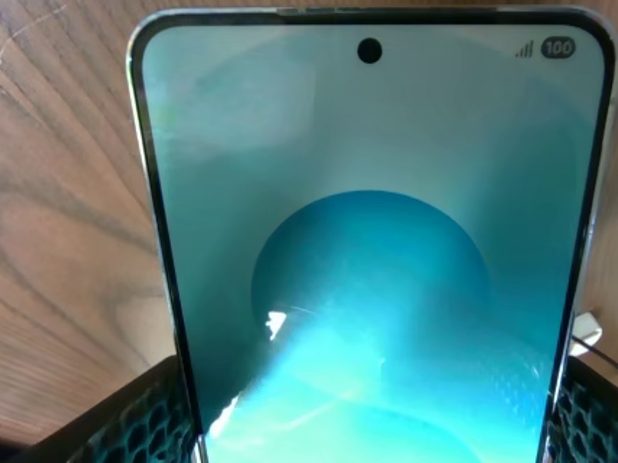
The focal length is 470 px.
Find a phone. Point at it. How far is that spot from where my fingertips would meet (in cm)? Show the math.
Where the fingertips would meet: pixel (359, 385), depth: about 9.5 cm
Phone: pixel (371, 141), depth: about 7.1 cm
Forward = object depth - fingertip depth = 7.1 - 9.5 = -2.4 cm
Right of the fingertips: about 0.2 cm
Down from the fingertips: about -4.5 cm
Distance = sqrt(forward^2 + right^2 + down^2) = sqrt((-2.4)^2 + 0.2^2 + (-4.5)^2) = 5.1 cm
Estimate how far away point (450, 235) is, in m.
0.077
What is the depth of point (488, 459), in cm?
9.2
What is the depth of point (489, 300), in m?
0.080
